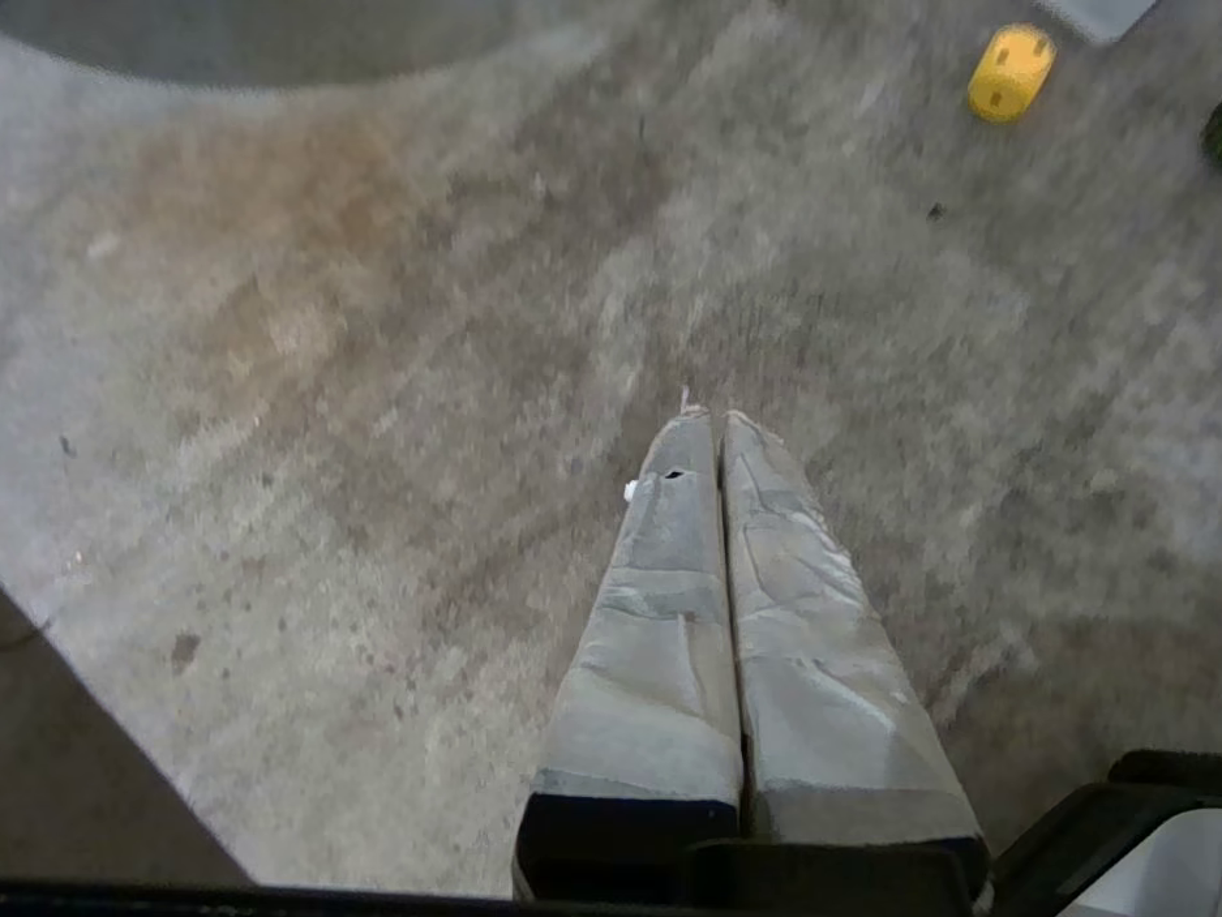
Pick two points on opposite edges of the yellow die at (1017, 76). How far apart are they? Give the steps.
Actual span ≈ 4.9 cm
Edges: (982, 59), (1039, 88)
Span in pixels = √((1039 - 982)² + (88 - 59)²) = 64 px
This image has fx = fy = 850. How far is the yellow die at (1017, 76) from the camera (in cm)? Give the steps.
Distance from the camera = focal length × actual span / span in pixels = 850 × 4.9 / 64 = 65.1 cm
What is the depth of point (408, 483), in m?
0.650
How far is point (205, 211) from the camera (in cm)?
69.9
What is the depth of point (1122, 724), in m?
0.604
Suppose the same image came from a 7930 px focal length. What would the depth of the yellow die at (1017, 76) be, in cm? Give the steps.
Distance from the camera = focal length × actual span / span in pixels = 7930 × 4.9 / 64 = 607.1 cm
